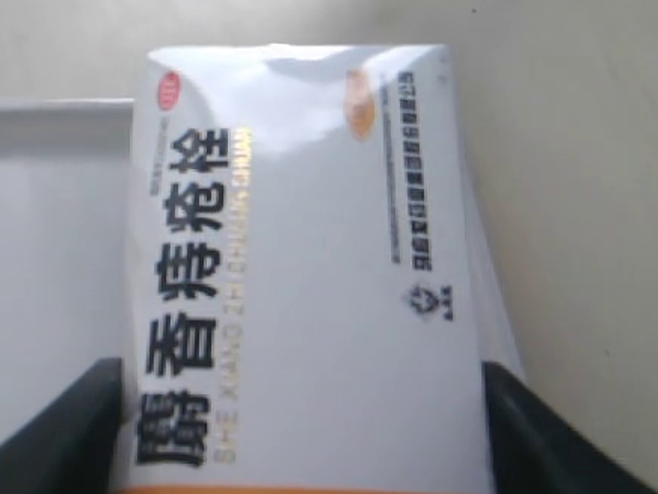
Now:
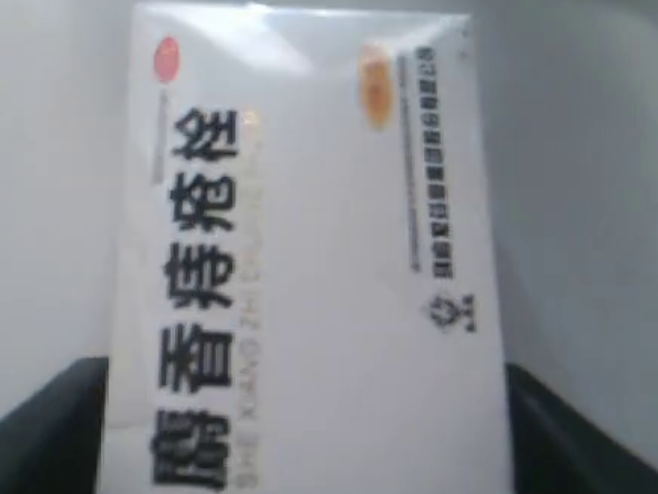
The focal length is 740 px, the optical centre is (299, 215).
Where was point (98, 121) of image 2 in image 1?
[61, 280]
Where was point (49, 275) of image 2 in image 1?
[37, 374]
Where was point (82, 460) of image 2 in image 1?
on the gripper
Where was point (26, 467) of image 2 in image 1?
on the gripper
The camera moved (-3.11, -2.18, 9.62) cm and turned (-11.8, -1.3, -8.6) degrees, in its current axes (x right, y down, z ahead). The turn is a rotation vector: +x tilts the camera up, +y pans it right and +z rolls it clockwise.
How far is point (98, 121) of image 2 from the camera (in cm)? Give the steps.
In image 1: (61, 280)
Lens distortion: small
Corrected for the turn = (61, 280) rotated by (11.8, 1.3, 8.6) degrees = (82, 92)
Parallax in y = 92 − 121 = -29 px
Pixels from centre = 92 − 215 = -123 px
Depth = (focal length × move down − pixels from centre × move ahead) / parallax = (740 × (-2.18) − (-123) × 9.62) / (-29) = (-1613.2 − (-1183.26)) / (-29) = -429.94 / (-29) = 14.8 cm
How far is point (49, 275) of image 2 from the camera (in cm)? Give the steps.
In image 1: (37, 374)
Lens distortion: small
Corrected for the turn = (37, 374) rotated by (11.8, 1.3, 8.6) degrees = (51, 181)
Parallax in y = 181 − 275 = -94 px
Pixels from centre = 181 − 215 = -34 px
Depth = (focal length × move down − pixels from centre × move ahead) / parallax = (740 × (-2.18) − (-34) × 9.62) / (-94) = (-1613.2 − (-327.08)) / (-94) = -1286.12 / (-94) = 13.7 cm
